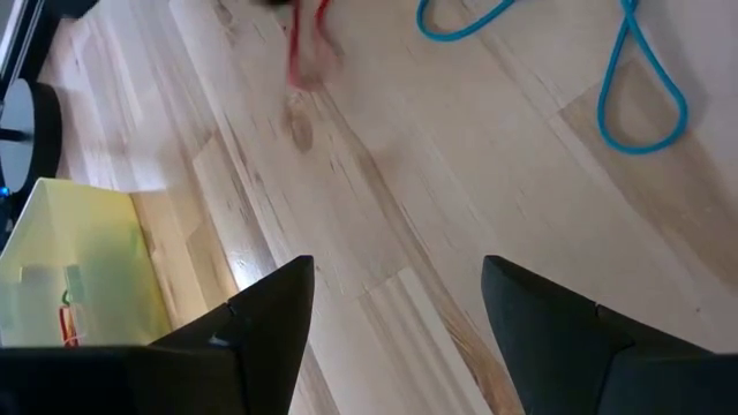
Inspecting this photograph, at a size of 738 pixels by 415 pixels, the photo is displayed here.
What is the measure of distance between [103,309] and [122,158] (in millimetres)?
163

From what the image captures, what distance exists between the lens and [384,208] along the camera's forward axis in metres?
0.20

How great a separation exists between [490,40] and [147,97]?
0.32 metres

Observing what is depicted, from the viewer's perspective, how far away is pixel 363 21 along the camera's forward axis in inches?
8.30

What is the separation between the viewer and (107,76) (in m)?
0.40

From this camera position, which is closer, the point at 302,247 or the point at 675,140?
the point at 675,140

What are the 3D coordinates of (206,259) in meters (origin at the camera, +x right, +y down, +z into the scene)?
(-0.130, 0.038, 0.293)

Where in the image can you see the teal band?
(629,80)

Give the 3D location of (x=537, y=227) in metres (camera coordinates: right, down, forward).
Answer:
(0.070, 0.007, 0.158)

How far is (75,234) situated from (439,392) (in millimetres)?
310

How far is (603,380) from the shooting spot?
6.1cm

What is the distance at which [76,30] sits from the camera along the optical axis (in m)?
0.45

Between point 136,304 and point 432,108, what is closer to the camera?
point 432,108

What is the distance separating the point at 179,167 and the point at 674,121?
1.078ft

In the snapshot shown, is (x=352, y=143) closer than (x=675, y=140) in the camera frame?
No

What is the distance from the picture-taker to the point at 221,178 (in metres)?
0.28

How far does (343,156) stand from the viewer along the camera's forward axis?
218 millimetres

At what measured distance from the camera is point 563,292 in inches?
3.22
